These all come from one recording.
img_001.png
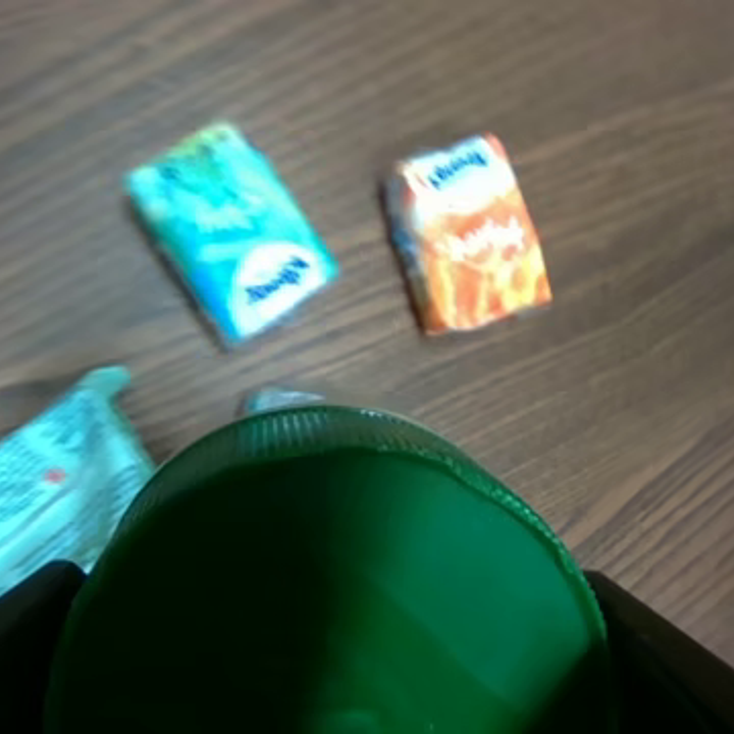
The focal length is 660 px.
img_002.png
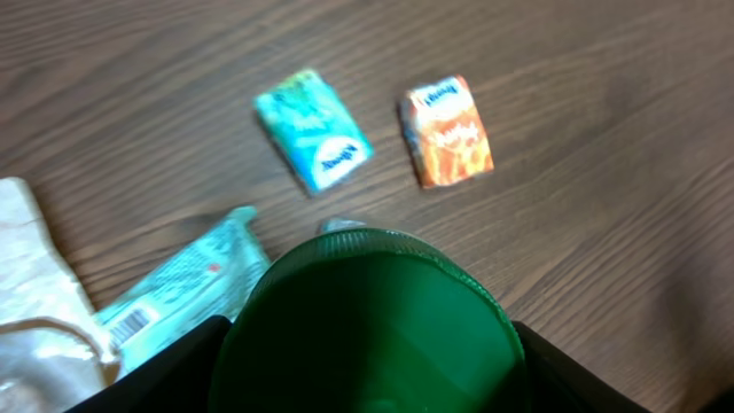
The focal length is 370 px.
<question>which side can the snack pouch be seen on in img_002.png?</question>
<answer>Left</answer>
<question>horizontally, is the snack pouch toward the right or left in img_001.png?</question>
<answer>Left</answer>
